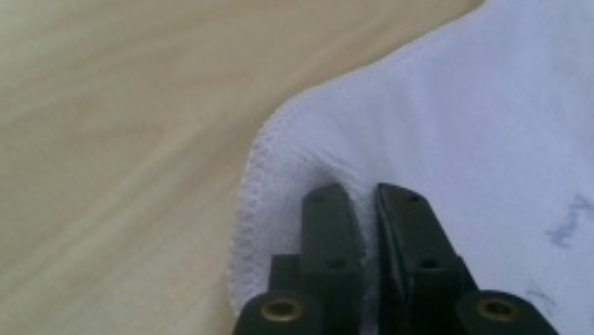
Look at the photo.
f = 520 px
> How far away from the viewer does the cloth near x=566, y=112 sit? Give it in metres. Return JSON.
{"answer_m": 0.196}
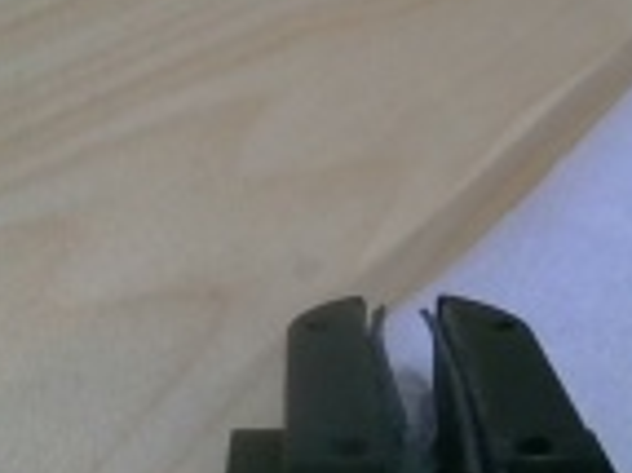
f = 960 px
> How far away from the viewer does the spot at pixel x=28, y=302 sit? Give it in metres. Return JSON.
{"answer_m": 0.121}
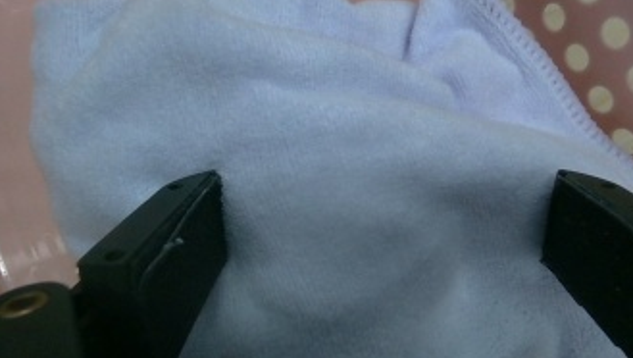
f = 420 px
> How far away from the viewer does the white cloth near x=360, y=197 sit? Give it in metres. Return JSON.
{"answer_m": 0.084}
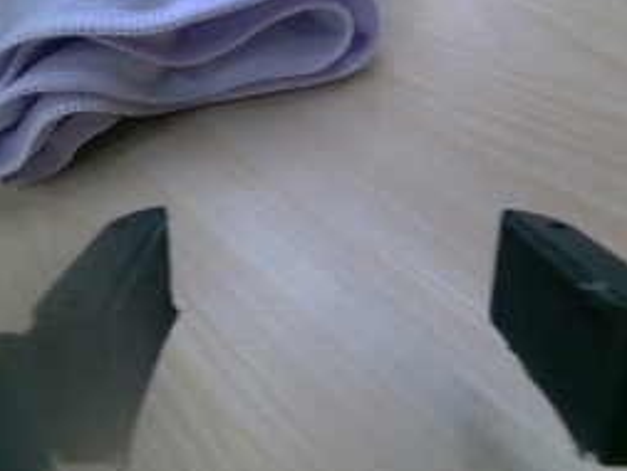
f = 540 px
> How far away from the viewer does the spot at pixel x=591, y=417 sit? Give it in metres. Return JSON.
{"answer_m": 0.073}
